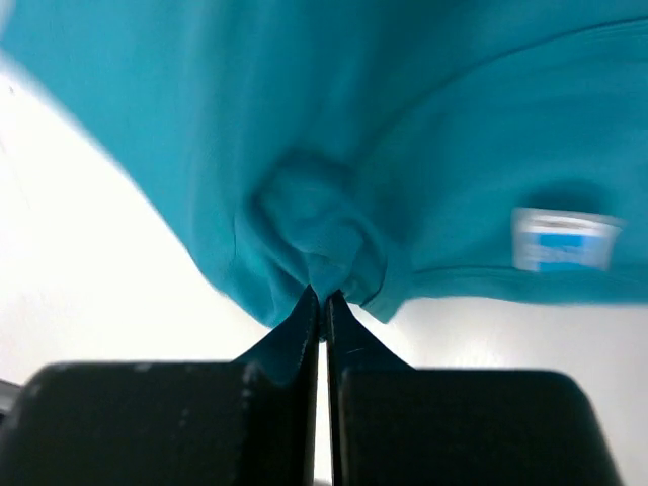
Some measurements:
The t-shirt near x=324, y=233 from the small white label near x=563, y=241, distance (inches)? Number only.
3.5
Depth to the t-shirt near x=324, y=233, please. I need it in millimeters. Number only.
161
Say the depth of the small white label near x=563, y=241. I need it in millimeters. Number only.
142
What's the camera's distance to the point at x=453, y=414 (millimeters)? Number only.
34
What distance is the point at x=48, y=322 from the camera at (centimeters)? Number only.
27.0
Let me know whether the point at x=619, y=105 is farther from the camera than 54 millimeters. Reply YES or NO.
YES.
